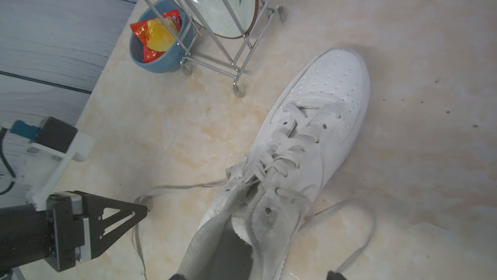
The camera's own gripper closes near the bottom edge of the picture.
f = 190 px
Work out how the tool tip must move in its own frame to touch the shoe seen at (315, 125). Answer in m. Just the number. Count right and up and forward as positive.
0.054, 0.041, 0.115

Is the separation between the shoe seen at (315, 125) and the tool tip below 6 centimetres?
No

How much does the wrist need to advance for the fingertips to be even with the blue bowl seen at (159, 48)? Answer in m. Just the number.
0.287

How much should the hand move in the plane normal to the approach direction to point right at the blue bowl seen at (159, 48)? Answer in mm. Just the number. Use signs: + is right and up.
-158, 111

